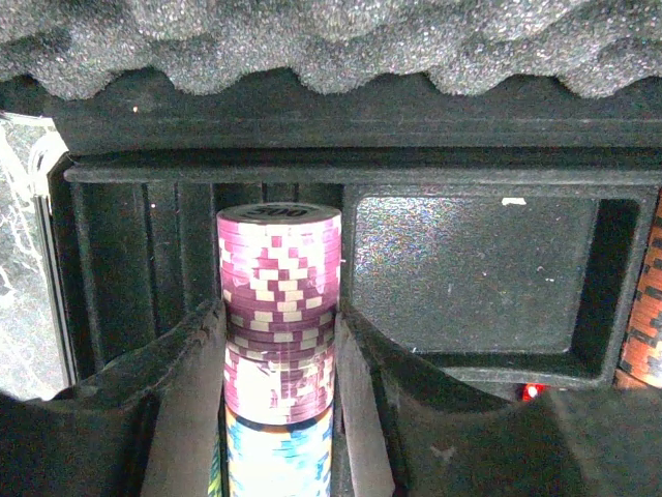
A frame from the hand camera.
Q: The point at (383,382) nearer to the lens than the point at (474,167)?
A: yes
Q: Is it the point at (306,78) or the point at (168,240) that's closer to the camera?
A: point at (306,78)
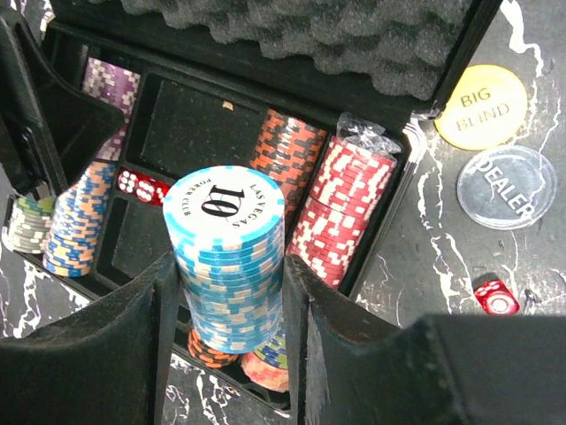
Q: The point at (76,119) nearer to the lens than the point at (268,183)?
A: no
Q: Is it the point at (176,280) or the point at (300,50) that's closer to the camera?
A: point at (176,280)
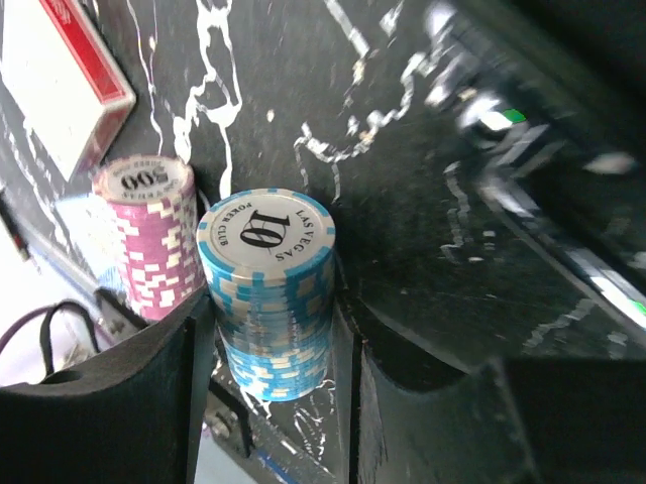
Q: The point at (449,341) nearer to the lens than the point at (131,120)?
A: yes
Q: Is it the point at (8,297) or the point at (336,119) that's closer to the camera?
A: point at (336,119)
